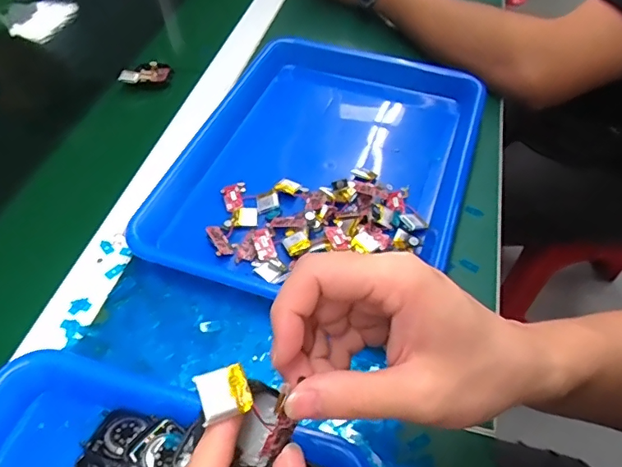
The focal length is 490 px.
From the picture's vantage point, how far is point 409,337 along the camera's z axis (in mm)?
214

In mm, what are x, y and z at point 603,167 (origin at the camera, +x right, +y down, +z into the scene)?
(415, -94, 700)

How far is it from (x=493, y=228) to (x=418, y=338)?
258 mm

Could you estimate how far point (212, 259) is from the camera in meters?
0.395

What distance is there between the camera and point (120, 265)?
1.332ft

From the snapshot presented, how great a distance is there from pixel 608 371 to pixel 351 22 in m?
0.551

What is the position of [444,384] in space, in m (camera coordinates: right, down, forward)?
(0.056, 0.064, 0.208)

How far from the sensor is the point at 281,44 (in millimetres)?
559

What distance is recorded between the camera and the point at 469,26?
536 mm

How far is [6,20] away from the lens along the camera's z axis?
117.1 cm

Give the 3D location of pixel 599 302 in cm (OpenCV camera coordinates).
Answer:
(69.6, 16.8, 118.9)

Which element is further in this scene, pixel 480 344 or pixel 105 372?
pixel 105 372

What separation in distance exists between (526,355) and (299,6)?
25.41 inches

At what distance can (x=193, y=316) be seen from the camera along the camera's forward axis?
376 mm

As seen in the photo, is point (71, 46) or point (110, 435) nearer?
point (110, 435)

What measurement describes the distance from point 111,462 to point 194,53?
1369 mm

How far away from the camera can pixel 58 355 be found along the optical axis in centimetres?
32.8

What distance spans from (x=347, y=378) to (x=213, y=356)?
169 millimetres

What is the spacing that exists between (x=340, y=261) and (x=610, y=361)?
0.172 meters

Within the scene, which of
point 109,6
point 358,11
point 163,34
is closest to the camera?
point 358,11

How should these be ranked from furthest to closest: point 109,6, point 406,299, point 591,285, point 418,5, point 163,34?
1. point 109,6
2. point 163,34
3. point 591,285
4. point 418,5
5. point 406,299

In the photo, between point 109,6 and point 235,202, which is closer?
point 235,202

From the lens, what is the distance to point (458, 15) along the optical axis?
536 mm
